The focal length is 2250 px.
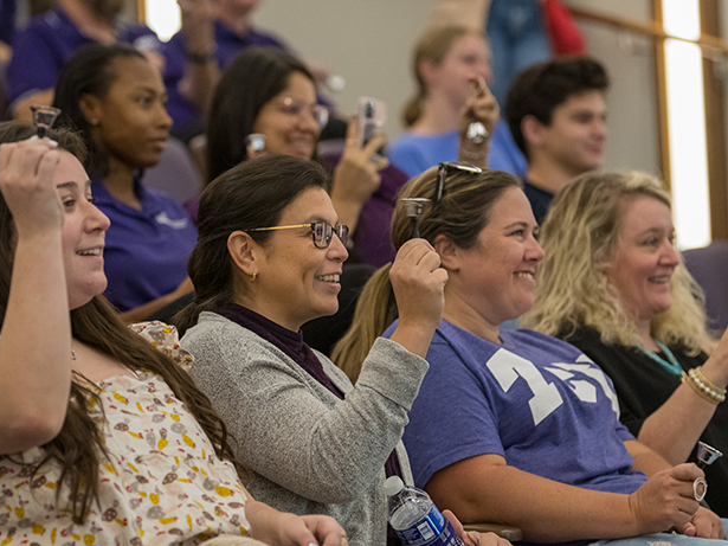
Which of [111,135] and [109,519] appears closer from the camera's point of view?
[109,519]

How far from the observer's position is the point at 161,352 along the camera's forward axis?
3103 mm

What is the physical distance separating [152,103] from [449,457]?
1981 millimetres

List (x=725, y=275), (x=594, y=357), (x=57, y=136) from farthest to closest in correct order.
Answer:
(x=725, y=275) > (x=594, y=357) > (x=57, y=136)

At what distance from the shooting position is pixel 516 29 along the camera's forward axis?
10.5 m

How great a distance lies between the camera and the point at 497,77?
10.6 meters

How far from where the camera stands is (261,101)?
5667 mm

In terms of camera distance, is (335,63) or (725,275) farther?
(335,63)

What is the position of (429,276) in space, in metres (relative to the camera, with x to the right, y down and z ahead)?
(0.09, 0.00, 3.15)

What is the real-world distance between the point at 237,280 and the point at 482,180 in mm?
727

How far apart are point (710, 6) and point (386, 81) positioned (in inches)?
89.0

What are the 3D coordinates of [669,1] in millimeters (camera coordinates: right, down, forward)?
(1391, -1235, 10295)

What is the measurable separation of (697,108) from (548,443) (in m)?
6.53

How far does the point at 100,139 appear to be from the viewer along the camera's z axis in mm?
5215

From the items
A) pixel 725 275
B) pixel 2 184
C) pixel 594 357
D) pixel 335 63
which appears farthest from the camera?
pixel 335 63

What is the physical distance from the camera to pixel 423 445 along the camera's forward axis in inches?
142

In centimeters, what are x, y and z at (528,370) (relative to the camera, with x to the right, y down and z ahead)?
(28, 16, 380)

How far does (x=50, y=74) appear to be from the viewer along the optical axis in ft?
25.7

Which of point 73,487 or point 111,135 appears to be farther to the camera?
point 111,135

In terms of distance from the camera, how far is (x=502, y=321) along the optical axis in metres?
3.99

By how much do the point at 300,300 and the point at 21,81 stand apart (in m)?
4.65

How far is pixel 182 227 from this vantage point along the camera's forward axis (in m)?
5.45

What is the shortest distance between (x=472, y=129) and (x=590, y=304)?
76 cm
